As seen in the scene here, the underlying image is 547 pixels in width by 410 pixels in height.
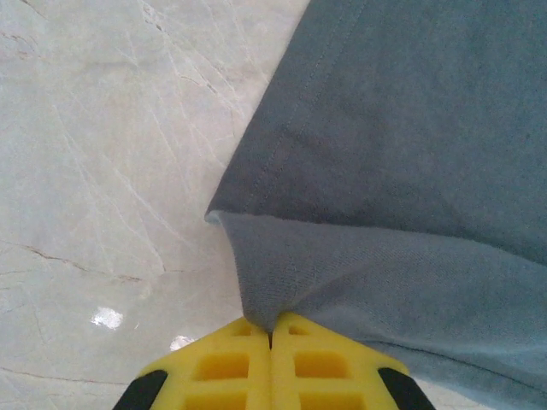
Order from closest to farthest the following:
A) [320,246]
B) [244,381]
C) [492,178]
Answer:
[244,381] < [320,246] < [492,178]

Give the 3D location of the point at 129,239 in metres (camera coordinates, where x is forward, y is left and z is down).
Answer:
(0.143, 0.060, 0.014)

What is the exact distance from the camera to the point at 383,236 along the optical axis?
14.0 cm

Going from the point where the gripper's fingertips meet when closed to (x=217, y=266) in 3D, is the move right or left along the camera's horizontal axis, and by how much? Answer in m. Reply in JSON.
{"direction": "left", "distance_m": 0.023}

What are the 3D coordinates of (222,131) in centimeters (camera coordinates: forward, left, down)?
(14.3, 2.0, -3.2)

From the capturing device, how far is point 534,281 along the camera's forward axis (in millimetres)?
145

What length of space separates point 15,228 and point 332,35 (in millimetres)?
157

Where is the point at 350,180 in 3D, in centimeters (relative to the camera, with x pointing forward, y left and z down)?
(14.8, -3.6, -1.1)

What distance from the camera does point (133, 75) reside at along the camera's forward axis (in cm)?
13.8

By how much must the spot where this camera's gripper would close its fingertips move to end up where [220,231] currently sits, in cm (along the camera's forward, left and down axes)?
(5.3, 2.2, -2.4)

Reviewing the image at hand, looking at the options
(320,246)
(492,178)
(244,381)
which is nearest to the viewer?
(244,381)

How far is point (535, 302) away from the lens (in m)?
0.144

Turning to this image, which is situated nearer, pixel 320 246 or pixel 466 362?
pixel 320 246

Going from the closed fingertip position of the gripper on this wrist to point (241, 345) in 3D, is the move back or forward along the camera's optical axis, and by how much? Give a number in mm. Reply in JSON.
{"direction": "back", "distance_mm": 21}

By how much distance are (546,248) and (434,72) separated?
0.101 metres

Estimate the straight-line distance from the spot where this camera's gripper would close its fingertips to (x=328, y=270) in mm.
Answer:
42

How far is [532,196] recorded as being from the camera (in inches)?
6.19

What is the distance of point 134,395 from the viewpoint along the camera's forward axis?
0.181 ft

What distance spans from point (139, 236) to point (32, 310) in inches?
2.19

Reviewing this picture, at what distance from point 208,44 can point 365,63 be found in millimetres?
68

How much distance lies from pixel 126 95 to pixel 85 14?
0.114ft

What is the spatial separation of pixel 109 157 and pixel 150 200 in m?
0.024

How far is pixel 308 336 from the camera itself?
0.249 ft

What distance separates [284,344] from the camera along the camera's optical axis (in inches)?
2.83

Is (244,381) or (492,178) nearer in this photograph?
(244,381)

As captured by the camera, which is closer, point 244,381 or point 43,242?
point 244,381

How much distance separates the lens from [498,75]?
0.151 m
